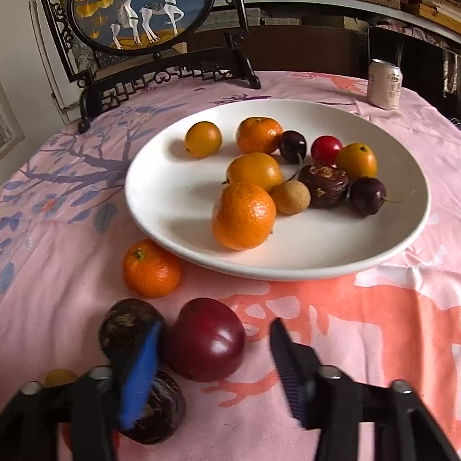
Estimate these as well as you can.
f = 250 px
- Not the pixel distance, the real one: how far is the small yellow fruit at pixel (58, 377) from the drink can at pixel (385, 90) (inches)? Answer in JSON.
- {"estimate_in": 21.7}
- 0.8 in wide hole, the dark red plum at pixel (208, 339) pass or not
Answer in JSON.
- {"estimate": false}
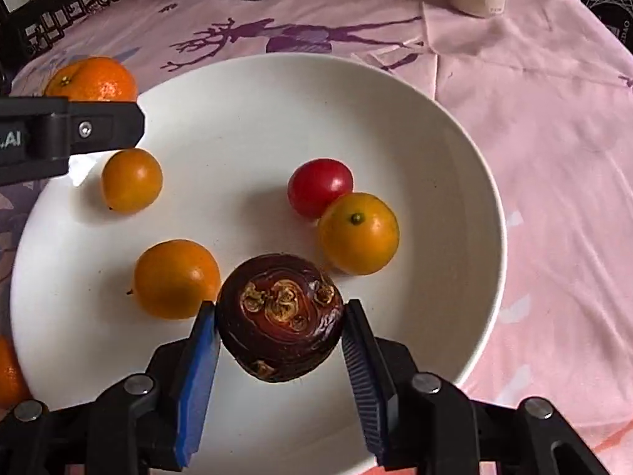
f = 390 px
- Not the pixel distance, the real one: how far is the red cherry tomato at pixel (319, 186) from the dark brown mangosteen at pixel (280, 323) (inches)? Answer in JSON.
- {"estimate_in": 3.5}
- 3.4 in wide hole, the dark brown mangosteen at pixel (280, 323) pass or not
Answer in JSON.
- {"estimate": true}
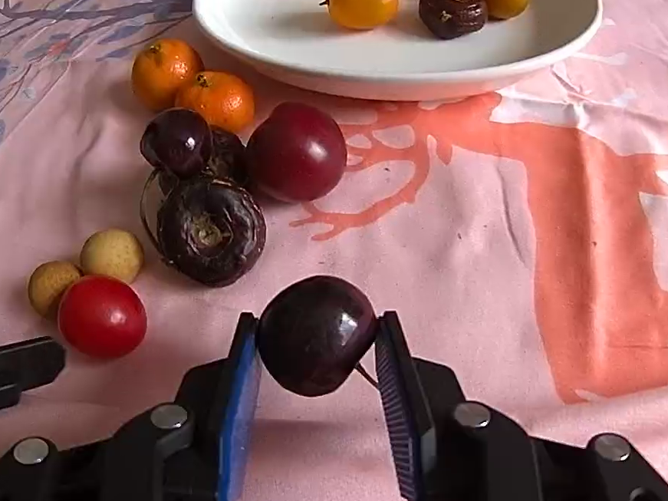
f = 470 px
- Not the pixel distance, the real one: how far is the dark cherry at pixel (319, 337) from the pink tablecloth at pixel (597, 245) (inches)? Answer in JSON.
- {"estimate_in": 4.9}
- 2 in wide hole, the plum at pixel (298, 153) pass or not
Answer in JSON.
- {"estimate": true}
